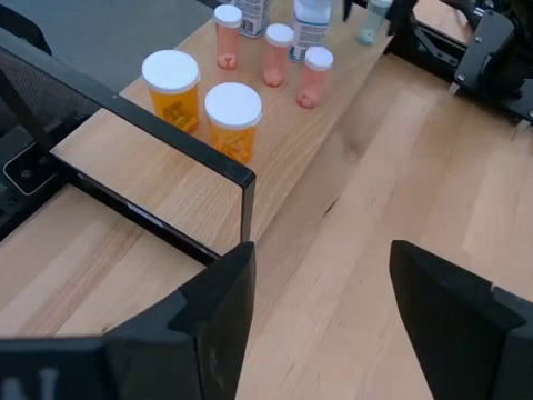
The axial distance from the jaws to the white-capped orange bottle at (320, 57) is 27.3 centimeters.
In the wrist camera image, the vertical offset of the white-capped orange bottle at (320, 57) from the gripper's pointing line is 6.1 centimeters up.
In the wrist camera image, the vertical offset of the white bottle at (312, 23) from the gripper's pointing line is 9.5 centimeters up.
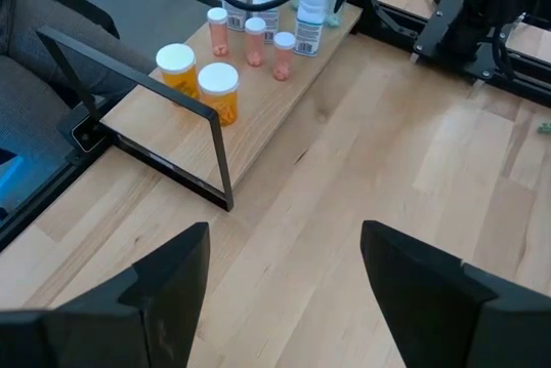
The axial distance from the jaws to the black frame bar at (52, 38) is 22.9 centimeters.
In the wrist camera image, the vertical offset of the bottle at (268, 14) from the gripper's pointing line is 11.1 centimeters up.
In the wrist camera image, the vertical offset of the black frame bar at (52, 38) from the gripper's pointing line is 7.2 centimeters up.
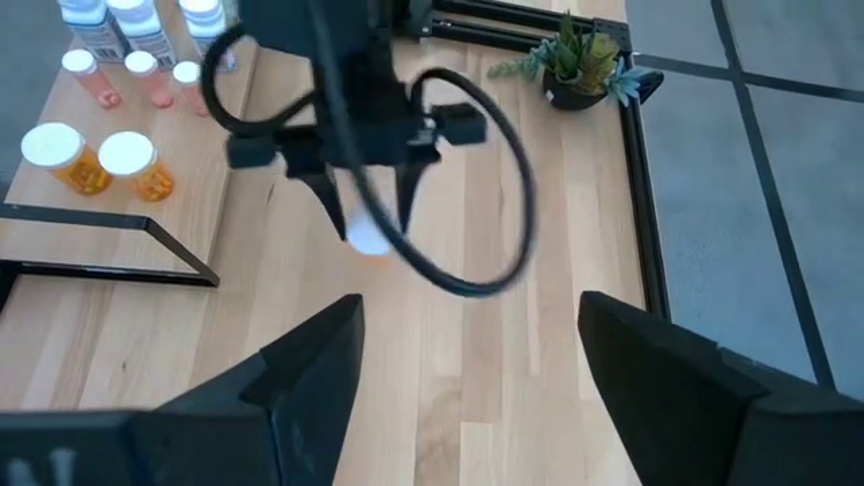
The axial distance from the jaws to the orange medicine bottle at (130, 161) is 30.0 centimeters.
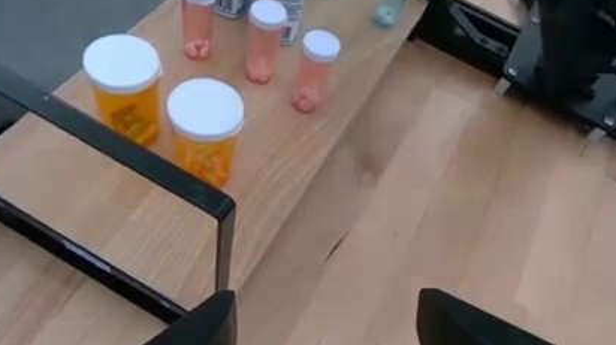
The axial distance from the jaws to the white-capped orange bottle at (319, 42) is 27.4 centimeters.
